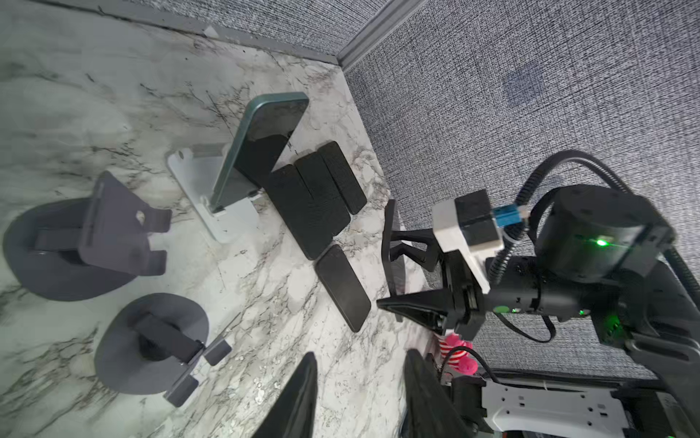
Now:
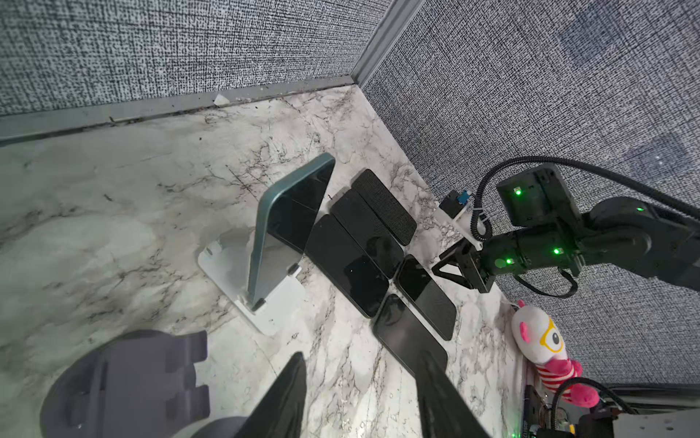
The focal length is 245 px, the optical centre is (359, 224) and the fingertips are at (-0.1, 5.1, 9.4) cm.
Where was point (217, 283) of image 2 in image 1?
[182, 185]
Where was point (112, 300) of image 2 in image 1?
[82, 167]
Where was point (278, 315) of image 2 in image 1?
[232, 229]
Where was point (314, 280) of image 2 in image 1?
[268, 213]
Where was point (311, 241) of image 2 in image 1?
[271, 182]
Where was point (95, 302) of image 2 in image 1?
[66, 162]
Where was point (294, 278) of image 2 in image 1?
[252, 203]
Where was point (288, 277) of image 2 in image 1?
[247, 199]
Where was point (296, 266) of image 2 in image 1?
[256, 192]
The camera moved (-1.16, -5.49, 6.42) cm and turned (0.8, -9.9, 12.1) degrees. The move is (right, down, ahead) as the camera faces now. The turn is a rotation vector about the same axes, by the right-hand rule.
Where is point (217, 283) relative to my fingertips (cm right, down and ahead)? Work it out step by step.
In image 1: (182, 185)
Lens distortion: small, but non-square pixels can throw off triangulation
Depth by eye ≈ 24.8 cm
Right of the camera ≈ -14.5 cm
Down from the camera ≈ 5.5 cm
From the fingertips = (right, down, depth) - fingertips = (-14.5, 5.5, 24.8) - (-0.1, 5.1, 9.4) = (-14.4, 0.4, 15.4) cm
Between the fingers? no
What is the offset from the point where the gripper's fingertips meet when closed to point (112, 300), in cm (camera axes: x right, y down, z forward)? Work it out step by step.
In image 1: (82, 167)
Lens distortion: small, but non-square pixels can throw off triangulation
Depth by eye ≈ 20.4 cm
Right of the camera ≈ -20.7 cm
Down from the camera ≈ 5.9 cm
From the fingertips = (right, down, depth) - fingertips = (-20.7, 5.9, 20.4) - (-0.1, 5.1, 9.4) = (-20.6, 0.8, 11.0) cm
Between the fingers? no
